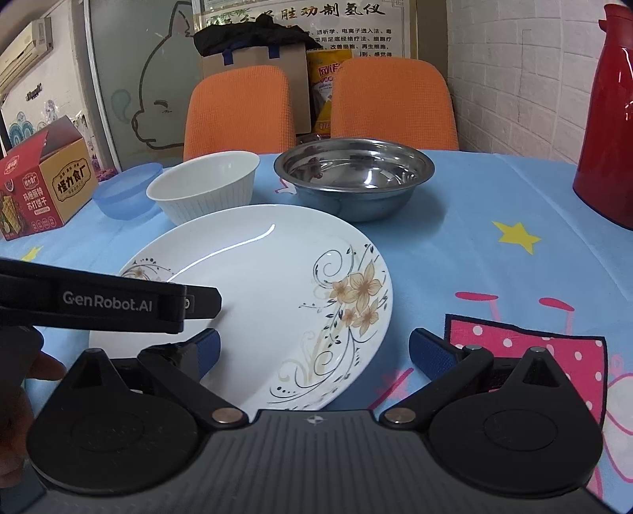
> What's the depth of the surface at (x=359, y=193) in this frame?
0.213 metres.
> please estimate depth for the surface at (x=513, y=256)
0.203 metres.
> Give me the range from the camera to the surface at (x=478, y=362).
0.077 metres.
> Tell me how much more distant the surface at (x=330, y=254) is than the surface at (x=453, y=395).
0.139 metres.
> is the surface at (x=169, y=26) further away than 2 metres from cam
Return a boolean.
False
> From this vantage point, how far off is the surface at (x=110, y=128)?
1.306 metres.
